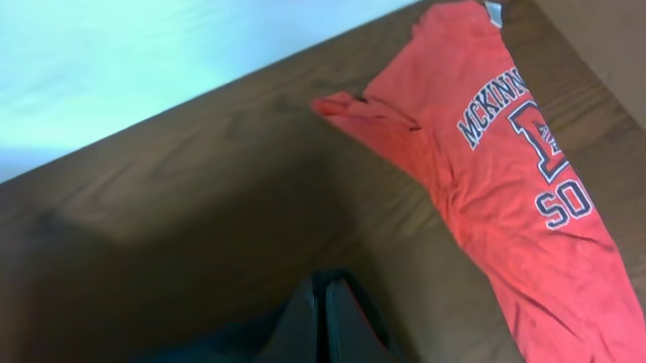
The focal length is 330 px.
Judging by eye, the coral-red T-shirt at (505, 172) is 45.7 centimetres from the camera.
Between the surface at (528, 34) and the surface at (515, 286), the object deeper in the scene is the surface at (528, 34).
The distance between the camera and the surface at (644, 157) comes out to 44.8 centimetres.
